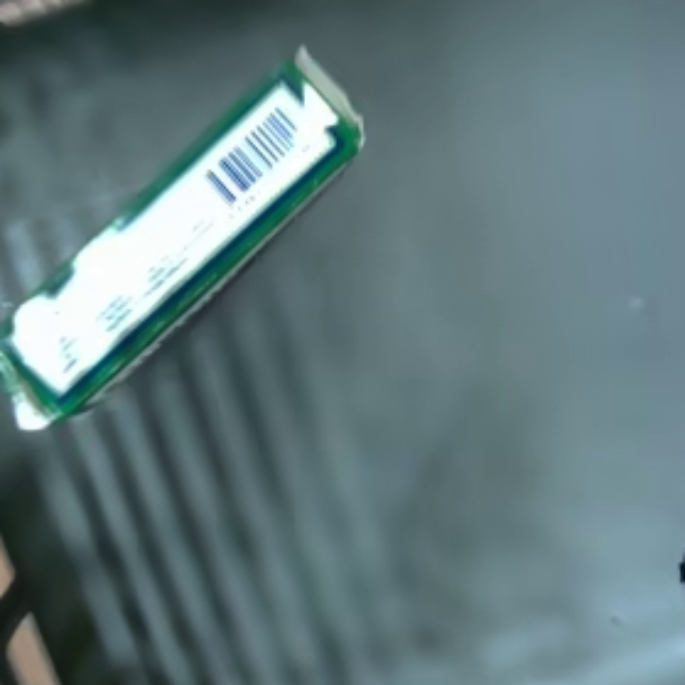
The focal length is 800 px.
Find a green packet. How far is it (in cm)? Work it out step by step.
Position in the image: (192, 227)
Endpoints: (10, 397), (340, 91)
Size in the image = √((340 - 10)² + (397 - 91)²) = 450 px
Actual size ≈ 10.0 cm
Depth = focal length × actual size / size in the image = 800 × 10.0 / 450 = 17.8 cm
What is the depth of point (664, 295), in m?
0.216
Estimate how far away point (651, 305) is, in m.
0.216
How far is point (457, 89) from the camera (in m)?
0.205
